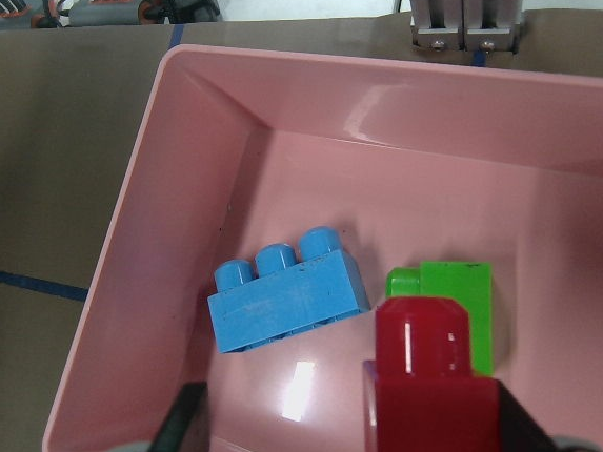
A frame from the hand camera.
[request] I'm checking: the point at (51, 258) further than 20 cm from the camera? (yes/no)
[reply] yes
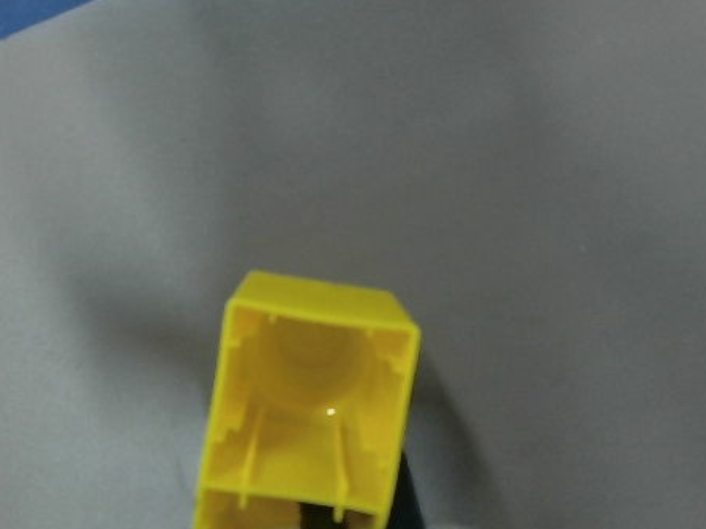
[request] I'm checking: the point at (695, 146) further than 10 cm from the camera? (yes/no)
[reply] yes
